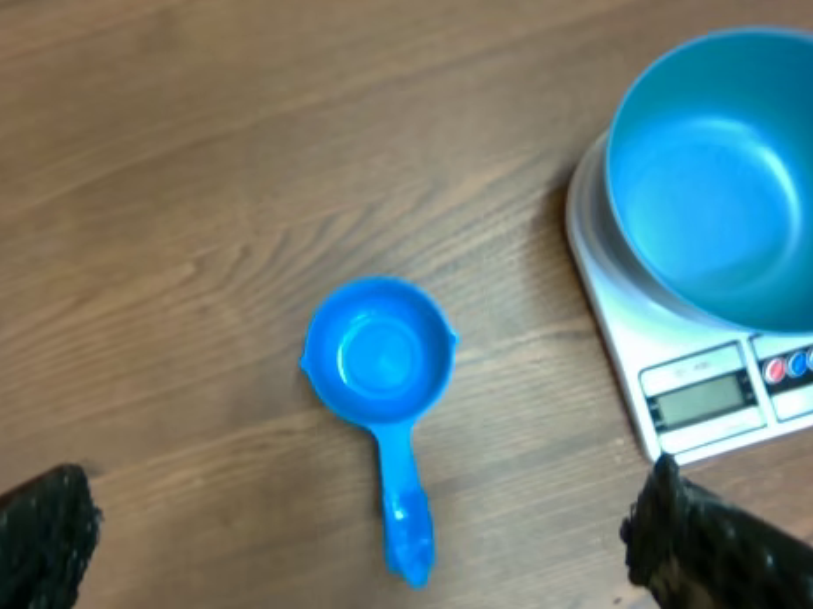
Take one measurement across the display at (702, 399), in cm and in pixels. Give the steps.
True span ≈ 5.2 cm
Edge pixels: (661, 412), (740, 388)
Span in the image = √((740 − 661)² + (412 − 388)²) = 83 px
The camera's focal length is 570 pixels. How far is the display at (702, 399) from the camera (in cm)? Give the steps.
Distance = focal length × true span / span in the image = 570 × 5.2 / 83 = 35.7 cm
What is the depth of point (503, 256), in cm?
39.1
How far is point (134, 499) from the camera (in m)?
0.368
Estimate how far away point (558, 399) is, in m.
0.371
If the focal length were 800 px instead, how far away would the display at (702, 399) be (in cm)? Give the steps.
Distance = focal length × true span / span in the image = 800 × 5.2 / 83 = 50.1 cm
